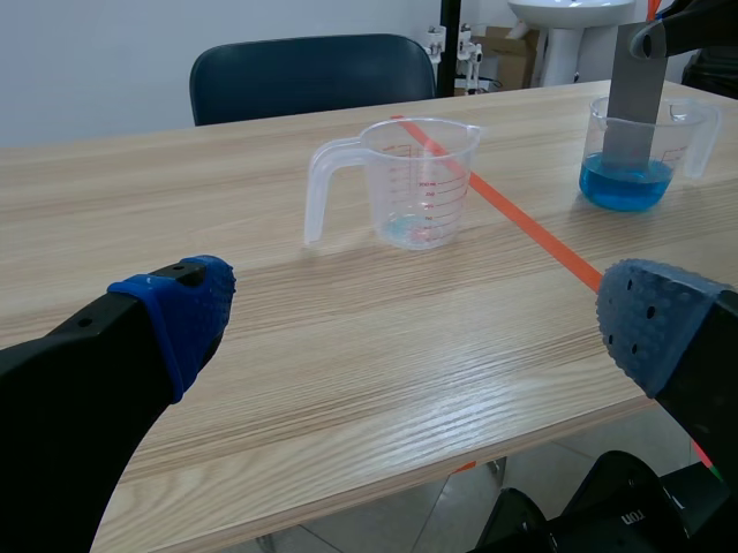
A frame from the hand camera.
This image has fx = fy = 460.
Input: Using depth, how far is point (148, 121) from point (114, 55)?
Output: 22.8 centimeters
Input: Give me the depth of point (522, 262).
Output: 36.0 centimeters
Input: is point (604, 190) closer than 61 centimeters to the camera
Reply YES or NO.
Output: YES
